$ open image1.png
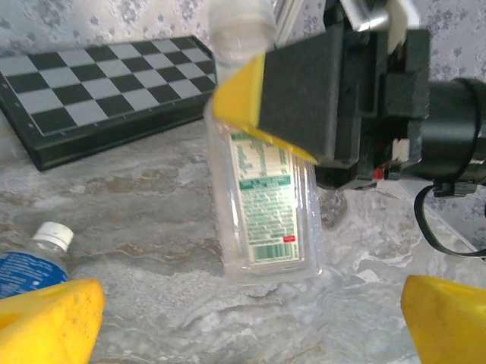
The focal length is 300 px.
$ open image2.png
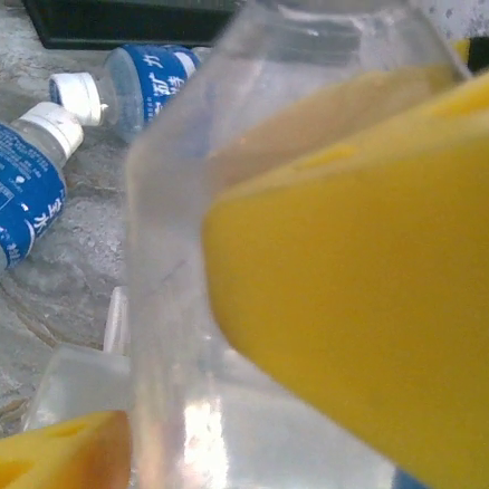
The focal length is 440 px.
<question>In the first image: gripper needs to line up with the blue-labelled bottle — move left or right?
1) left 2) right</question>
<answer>1</answer>
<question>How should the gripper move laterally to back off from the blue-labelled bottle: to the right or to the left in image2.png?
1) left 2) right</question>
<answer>2</answer>
